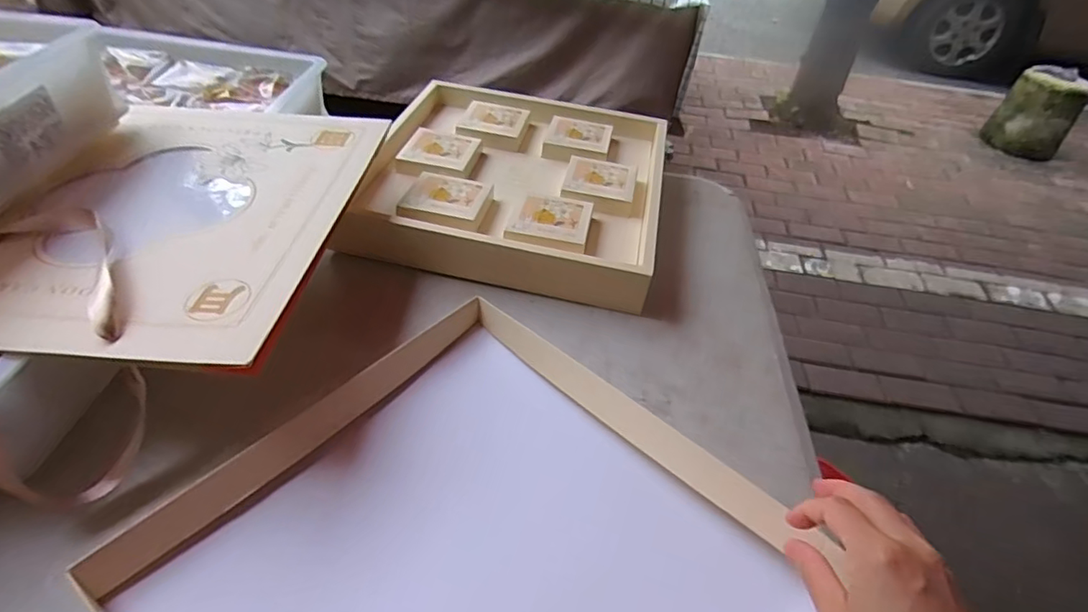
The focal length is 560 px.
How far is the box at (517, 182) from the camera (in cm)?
70.1
